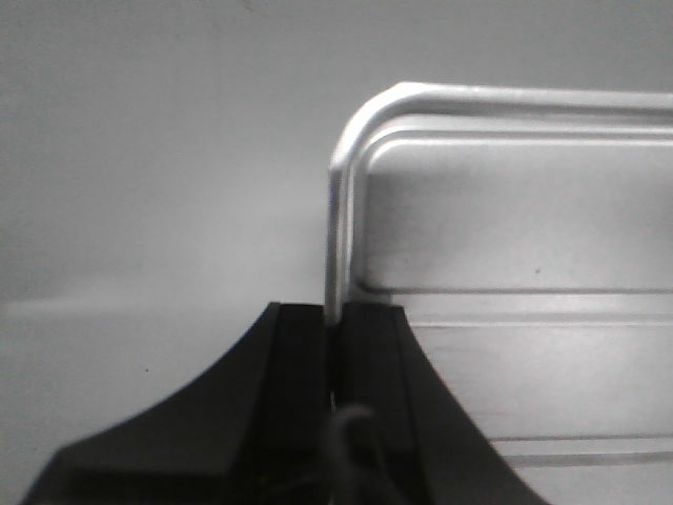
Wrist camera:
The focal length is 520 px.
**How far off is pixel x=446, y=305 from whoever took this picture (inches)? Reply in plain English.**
Measured from the camera, pixel x=446, y=305 is 5.1 in away.

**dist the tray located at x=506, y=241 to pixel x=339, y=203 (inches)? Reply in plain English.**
In the real scene, the tray located at x=506, y=241 and pixel x=339, y=203 are separated by 1.7 in, point to point.

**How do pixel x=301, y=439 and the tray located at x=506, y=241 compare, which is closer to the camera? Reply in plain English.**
Of the tray located at x=506, y=241 and pixel x=301, y=439, the one nearer the lens is pixel x=301, y=439.

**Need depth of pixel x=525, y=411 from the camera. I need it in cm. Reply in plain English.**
The z-distance from the camera to pixel x=525, y=411 is 13.8 cm.

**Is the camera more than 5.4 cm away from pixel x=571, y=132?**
yes

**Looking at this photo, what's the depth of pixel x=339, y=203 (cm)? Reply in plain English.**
The camera sees pixel x=339, y=203 at a depth of 11.8 cm.

